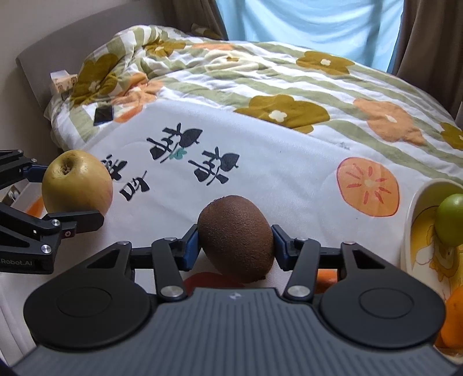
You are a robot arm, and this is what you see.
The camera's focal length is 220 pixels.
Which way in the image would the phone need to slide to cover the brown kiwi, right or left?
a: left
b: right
b: right
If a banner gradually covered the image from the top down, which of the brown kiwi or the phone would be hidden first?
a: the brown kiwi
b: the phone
b: the phone
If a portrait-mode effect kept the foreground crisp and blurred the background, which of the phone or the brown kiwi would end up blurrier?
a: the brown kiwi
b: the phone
b: the phone
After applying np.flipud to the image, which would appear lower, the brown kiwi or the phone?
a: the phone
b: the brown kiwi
a: the phone
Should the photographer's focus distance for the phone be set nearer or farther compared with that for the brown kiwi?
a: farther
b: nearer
a: farther
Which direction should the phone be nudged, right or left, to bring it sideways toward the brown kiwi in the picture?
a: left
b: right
b: right
